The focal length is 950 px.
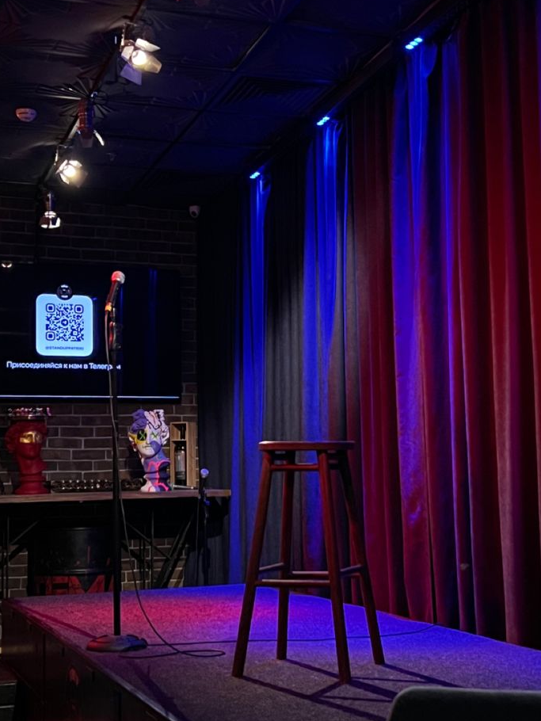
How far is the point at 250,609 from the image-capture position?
2.70 meters

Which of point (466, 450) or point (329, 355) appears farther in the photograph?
point (329, 355)

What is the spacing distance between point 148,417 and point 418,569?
233 centimetres

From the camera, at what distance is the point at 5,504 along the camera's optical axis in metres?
5.45

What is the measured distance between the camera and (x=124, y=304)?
6123mm

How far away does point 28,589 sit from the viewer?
5724mm

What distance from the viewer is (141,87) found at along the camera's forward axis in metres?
4.44

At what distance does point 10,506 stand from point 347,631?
2841 millimetres

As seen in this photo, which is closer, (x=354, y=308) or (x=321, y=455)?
(x=321, y=455)

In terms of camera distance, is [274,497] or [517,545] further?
[274,497]

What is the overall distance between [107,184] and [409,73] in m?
2.41

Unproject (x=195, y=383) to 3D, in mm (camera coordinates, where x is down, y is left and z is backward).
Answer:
(151, 504, -6369)

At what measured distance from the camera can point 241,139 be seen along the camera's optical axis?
17.0ft

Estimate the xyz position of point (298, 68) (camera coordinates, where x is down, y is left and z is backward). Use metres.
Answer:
(-1.32, -0.13, -4.29)

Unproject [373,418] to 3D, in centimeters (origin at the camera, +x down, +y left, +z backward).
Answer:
(26, -45, -420)

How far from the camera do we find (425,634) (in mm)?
3371

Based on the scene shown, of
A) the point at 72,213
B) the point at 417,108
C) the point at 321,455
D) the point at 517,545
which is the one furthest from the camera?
the point at 72,213

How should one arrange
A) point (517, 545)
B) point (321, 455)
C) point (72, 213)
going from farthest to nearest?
point (72, 213) → point (517, 545) → point (321, 455)

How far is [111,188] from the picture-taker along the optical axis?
5.94m

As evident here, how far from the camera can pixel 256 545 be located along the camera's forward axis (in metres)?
2.66

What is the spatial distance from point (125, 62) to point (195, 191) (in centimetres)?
229

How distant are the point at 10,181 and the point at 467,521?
12.0 ft

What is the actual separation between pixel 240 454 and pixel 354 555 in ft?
4.88
